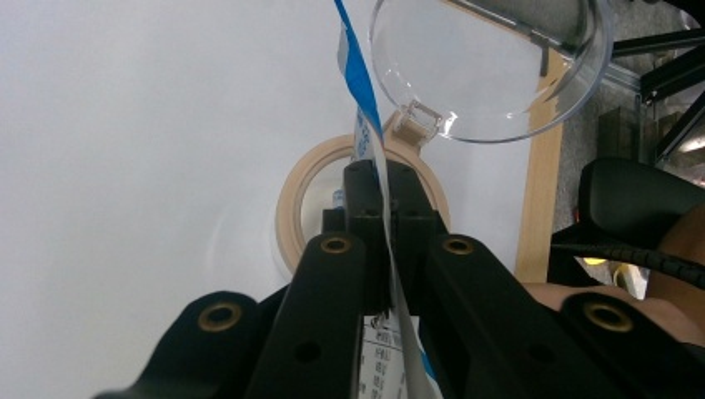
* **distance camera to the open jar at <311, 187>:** 16.0 centimeters
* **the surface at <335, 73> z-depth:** 28.0 centimeters
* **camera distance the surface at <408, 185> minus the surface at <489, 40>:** -21.6 centimeters
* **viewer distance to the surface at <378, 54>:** 13.7 centimeters
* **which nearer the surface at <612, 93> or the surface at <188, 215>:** the surface at <188, 215>
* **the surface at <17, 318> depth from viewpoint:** 19.8 centimeters
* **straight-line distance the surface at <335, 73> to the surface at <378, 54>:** 15.0 centimeters
